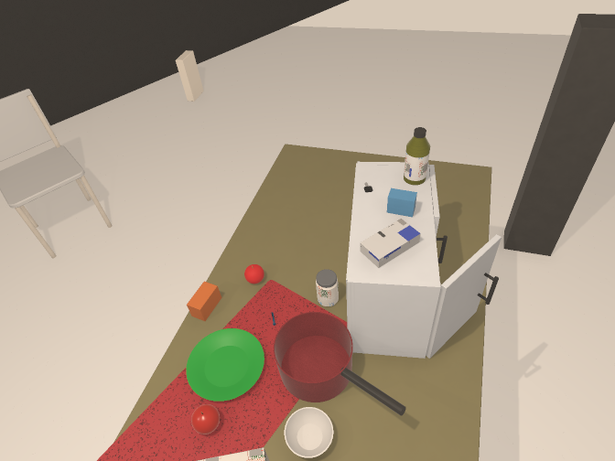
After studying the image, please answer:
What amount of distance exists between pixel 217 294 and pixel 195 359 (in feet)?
0.687

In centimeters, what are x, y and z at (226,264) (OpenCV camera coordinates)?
(-27.1, 11.5, 147.6)

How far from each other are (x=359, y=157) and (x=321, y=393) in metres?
1.033

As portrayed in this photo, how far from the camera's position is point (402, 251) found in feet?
3.400

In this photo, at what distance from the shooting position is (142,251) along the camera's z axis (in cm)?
274.2

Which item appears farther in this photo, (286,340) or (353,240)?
(286,340)

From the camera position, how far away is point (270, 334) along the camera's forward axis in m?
1.276

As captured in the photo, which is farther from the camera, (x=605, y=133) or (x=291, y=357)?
(x=605, y=133)

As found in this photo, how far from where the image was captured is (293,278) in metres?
1.413

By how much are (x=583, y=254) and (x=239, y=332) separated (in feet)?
6.850

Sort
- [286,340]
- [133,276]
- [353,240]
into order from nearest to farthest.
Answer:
[353,240] → [286,340] → [133,276]

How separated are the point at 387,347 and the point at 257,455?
0.462 m

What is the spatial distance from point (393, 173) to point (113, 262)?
6.796 ft

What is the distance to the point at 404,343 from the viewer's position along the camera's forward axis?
1.149 m

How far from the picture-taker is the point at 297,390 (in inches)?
43.07

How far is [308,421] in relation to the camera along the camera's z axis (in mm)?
1089

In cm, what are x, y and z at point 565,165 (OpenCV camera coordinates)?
(118.3, -30.1, 205.5)

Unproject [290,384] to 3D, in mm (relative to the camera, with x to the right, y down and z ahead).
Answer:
(-42, 382, 1096)

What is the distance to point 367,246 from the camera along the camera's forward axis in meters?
1.021

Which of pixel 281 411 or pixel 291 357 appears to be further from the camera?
pixel 291 357

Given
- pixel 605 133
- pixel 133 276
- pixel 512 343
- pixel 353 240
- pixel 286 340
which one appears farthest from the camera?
pixel 133 276

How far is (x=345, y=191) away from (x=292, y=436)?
0.915m

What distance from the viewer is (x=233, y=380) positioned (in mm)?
1182
